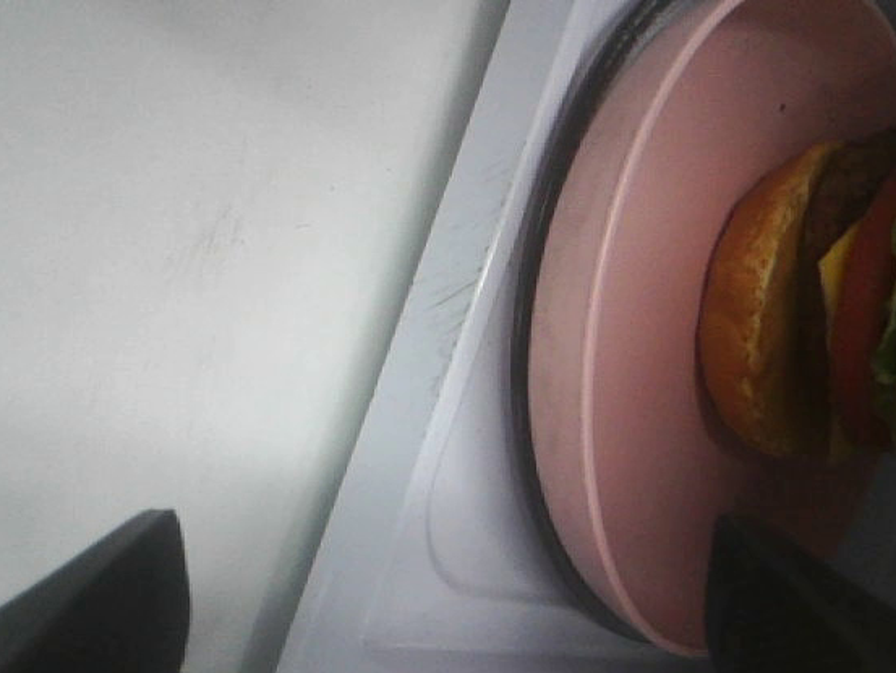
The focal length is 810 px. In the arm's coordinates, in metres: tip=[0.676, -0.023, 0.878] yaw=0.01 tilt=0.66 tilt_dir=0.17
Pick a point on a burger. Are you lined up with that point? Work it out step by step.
Burger: at (838, 310)
Going straight down, the gripper lands at: (157, 380)
Offset right in the image ~ 0.164 m
Offset up in the image ~ 0.014 m
Image right, in the arm's axes = (cos(yaw), sin(yaw)) = (cos(0.01), sin(0.01)) = (1.000, 0.010)
Image up, in the arm's axes = (-sin(yaw), cos(yaw)) = (-0.010, 1.000)
Move = offset right * image right + offset up * image up = 0.164 * (1.000, 0.010) + 0.014 * (-0.010, 1.000) = (0.164, 0.016) m
Target = tip + move = (0.676, -0.023) + (0.164, 0.016) = (0.840, -0.007) m
Distance to move = sqrt(0.164**2 + 0.016**2) = 0.165 m
Lined up (within 0.02 m)? 0.165 >= 0.02, so no
